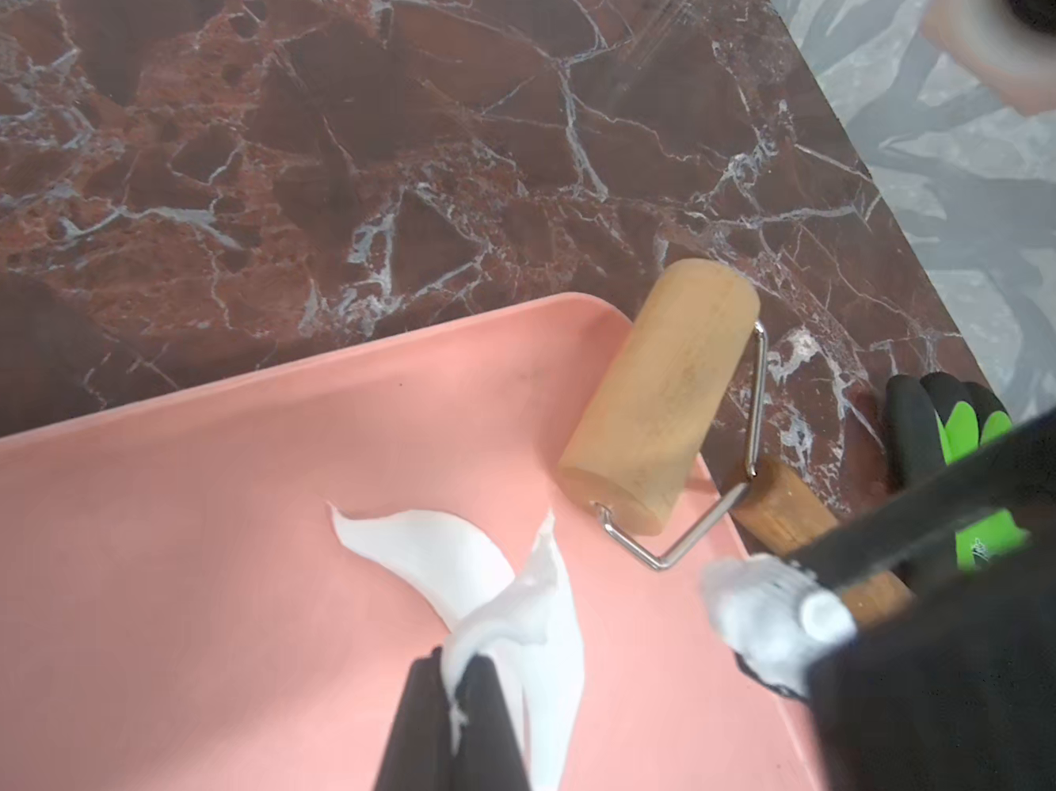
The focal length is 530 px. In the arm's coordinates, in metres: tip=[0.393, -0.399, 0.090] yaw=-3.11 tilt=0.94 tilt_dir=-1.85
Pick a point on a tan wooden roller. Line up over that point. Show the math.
Tan wooden roller: at (627, 460)
Where the gripper would land: (356, 666)
Offset right in the picture ≈ 0.075 m
Offset up in the picture ≈ 0.056 m
Picture right, in the arm's axes = (cos(yaw), sin(yaw)) = (cos(-3.11), sin(-3.11)) = (-1.000, -0.032)
Picture up, in the arm's axes = (-sin(yaw), cos(yaw)) = (0.032, -1.000)
Move = offset right × picture right + offset up × picture up = 0.075 × (-1.000, -0.032) + 0.056 × (0.032, -1.000) = (-0.073, -0.058) m
Target = tip + move = (0.393, -0.399) + (-0.073, -0.058) = (0.320, -0.457) m
Length of the move = √((-0.073)² + (-0.058)²) = 0.093 m
Lined up before moving (within 0.02 m)? 0.093 ≥ 0.02, so no
